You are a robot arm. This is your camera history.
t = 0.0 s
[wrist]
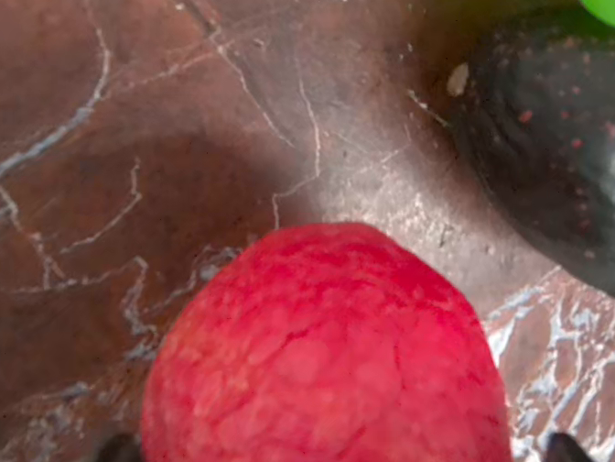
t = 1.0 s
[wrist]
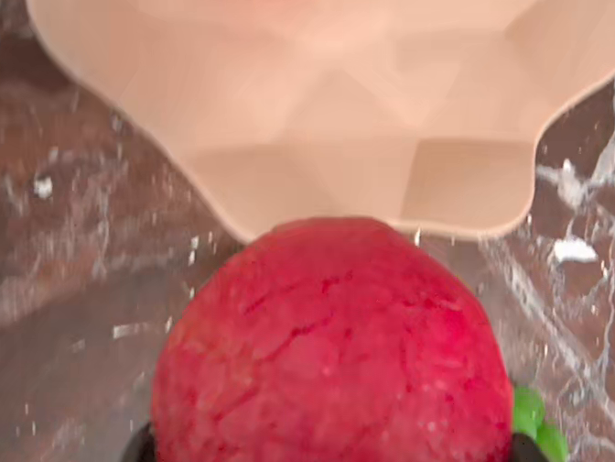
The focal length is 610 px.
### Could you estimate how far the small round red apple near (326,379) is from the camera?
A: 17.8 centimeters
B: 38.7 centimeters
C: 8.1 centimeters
C

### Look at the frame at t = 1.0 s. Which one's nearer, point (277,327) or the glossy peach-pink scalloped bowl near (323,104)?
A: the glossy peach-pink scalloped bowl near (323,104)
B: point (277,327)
B

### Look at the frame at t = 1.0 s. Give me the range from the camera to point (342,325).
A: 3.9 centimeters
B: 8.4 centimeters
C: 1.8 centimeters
B

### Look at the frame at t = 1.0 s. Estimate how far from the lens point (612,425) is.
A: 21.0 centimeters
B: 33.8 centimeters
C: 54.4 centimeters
B

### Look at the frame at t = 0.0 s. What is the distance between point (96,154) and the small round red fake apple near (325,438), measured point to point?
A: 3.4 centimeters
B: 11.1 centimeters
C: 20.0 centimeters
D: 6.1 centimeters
D

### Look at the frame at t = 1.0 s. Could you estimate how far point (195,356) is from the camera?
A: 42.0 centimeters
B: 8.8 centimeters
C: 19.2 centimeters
B

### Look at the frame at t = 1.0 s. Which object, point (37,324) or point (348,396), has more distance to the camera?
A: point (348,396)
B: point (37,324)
B

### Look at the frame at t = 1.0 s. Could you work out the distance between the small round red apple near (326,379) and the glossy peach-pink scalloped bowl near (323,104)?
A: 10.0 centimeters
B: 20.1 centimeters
B

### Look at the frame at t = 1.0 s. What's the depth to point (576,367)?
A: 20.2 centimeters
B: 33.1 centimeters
B

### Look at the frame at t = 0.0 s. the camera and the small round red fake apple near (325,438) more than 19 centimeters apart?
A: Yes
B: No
B

